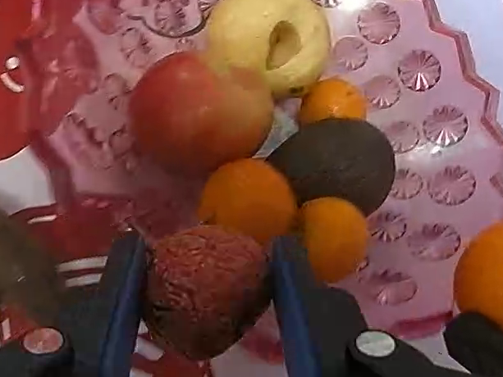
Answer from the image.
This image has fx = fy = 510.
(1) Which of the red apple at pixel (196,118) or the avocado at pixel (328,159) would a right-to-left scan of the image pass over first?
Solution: The avocado.
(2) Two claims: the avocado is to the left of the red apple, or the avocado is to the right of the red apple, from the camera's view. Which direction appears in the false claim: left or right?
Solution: Left.
